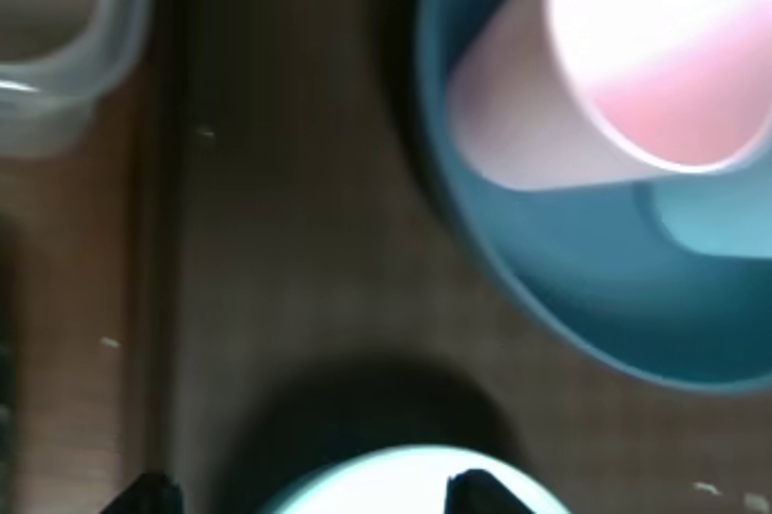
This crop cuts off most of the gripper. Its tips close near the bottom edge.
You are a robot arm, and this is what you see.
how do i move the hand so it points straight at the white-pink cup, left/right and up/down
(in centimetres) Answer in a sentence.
Move the gripper 10.7 cm to the right and 1.6 cm up.
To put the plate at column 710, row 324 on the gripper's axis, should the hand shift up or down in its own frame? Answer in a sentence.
In gripper coordinates, pointing straight at the plate at column 710, row 324 requires the gripper to move down.
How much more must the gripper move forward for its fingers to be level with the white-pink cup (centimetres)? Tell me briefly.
17.4 cm more.
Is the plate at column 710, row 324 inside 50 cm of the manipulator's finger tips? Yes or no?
yes
